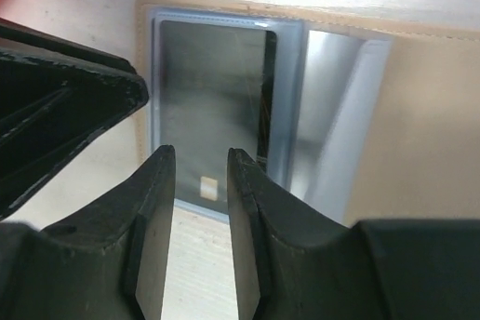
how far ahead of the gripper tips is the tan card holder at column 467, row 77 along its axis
1.2 cm from the fingertips.

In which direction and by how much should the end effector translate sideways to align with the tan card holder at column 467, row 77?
I'd say 9.1 cm right.

